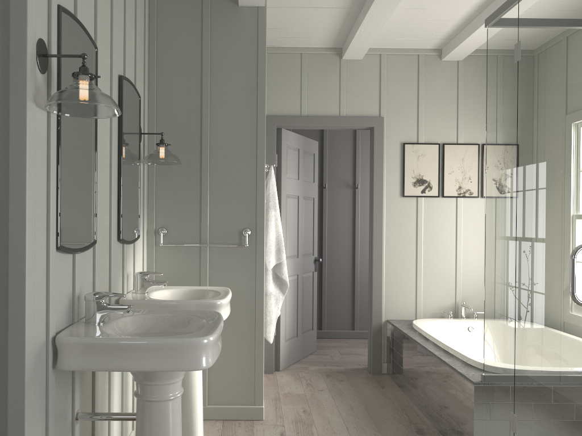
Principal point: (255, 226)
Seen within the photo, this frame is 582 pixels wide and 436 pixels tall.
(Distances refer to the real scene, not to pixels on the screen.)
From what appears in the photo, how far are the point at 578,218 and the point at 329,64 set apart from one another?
2.82 m

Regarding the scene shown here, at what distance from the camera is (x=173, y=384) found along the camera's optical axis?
1.86 meters

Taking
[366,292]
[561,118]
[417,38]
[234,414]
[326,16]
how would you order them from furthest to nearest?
[366,292] > [417,38] > [326,16] > [234,414] > [561,118]

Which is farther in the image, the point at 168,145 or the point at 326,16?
the point at 326,16

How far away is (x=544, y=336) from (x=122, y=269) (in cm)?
198

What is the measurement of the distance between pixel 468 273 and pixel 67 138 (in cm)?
362

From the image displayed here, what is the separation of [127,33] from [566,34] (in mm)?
2020

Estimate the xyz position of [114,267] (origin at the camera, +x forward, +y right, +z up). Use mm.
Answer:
(2423, -682, -199)

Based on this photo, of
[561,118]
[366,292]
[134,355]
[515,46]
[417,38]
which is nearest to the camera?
[134,355]

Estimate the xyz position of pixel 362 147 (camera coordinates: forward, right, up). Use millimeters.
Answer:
(5602, 1188, 877)

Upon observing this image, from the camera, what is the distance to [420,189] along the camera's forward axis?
4.28 m

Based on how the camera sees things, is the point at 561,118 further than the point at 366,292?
No

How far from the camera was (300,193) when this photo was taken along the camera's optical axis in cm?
466

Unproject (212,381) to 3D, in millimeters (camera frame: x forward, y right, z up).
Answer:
(3267, -281, -1012)

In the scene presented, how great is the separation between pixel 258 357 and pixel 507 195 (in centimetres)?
177

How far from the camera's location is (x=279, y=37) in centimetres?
405

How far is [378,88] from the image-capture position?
14.1ft

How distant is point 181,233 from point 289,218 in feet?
4.71

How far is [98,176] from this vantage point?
215 centimetres

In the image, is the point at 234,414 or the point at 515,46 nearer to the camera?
the point at 515,46

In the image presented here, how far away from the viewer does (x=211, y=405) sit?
3268 mm

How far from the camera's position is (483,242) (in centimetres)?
430

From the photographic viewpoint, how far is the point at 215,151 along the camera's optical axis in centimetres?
326
